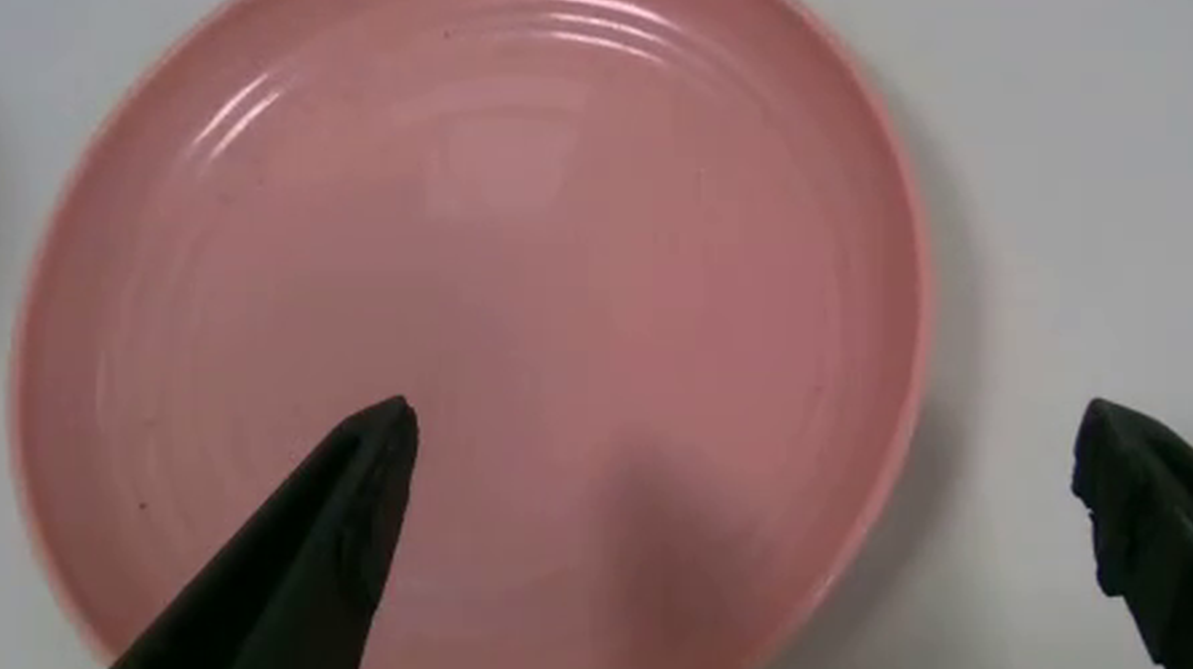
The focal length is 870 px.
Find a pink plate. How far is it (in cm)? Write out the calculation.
Position in the image: (482, 338)
Edge pixels: (14, 378), (921, 378)
Apparent size = 921 - 14 = 907 px
True size ≈ 17.6 cm
Distance = focal length · true size / apparent size = 870 · 17.6 / 907 = 16.9 cm
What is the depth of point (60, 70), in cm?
21.3
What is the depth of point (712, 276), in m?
0.176
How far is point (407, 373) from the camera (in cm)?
18.2
